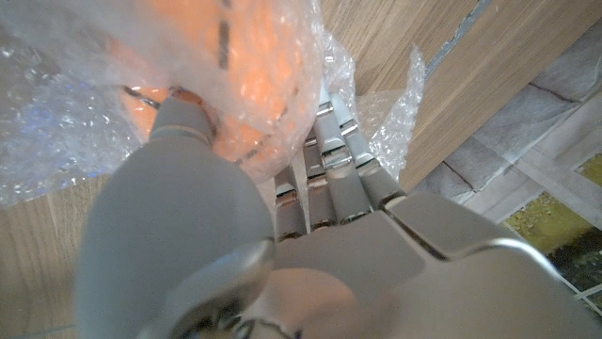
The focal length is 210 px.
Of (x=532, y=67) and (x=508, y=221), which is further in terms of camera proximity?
(x=508, y=221)

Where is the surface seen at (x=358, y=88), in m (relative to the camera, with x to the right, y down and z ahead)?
(0.069, -0.088, 0.231)

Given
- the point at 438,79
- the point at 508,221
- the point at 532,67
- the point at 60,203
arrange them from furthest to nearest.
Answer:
the point at 508,221, the point at 532,67, the point at 438,79, the point at 60,203

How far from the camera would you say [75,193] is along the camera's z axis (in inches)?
7.46

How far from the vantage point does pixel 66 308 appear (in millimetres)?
288

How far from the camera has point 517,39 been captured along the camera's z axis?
0.894 ft

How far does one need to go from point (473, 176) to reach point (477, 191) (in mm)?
30

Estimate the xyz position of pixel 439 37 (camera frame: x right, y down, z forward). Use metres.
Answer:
(0.154, -0.136, 0.225)

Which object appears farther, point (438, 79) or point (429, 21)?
point (438, 79)

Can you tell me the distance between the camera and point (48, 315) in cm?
28.4

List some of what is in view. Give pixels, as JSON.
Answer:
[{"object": "bubble wrap", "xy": [56, 133]}]

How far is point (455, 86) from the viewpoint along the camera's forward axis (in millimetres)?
288

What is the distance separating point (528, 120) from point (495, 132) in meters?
0.047

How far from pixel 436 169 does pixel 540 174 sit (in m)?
0.148

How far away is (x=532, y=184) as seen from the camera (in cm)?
36.6

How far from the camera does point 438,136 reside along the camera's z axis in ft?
1.168

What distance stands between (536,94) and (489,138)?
91mm

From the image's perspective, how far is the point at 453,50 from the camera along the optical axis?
24.5cm
